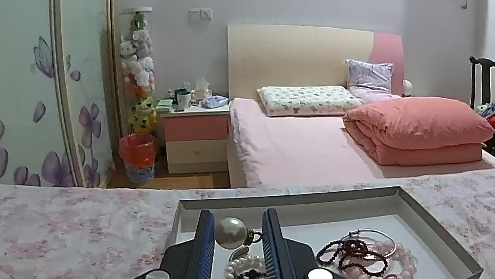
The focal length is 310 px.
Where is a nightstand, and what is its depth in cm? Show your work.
Pixel: (196, 135)
Edge pixels: (193, 106), (197, 172)
Apparent size = sqrt((197 - 193)**2 + (172 - 106)**2) = 66 px
Physical size ~ 46.7 cm
Depth = focal length * physical size / apparent size = 310 * 46.7 / 66 = 219.3 cm
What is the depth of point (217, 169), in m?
2.14
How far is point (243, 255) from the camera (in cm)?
33.3
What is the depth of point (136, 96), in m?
2.11
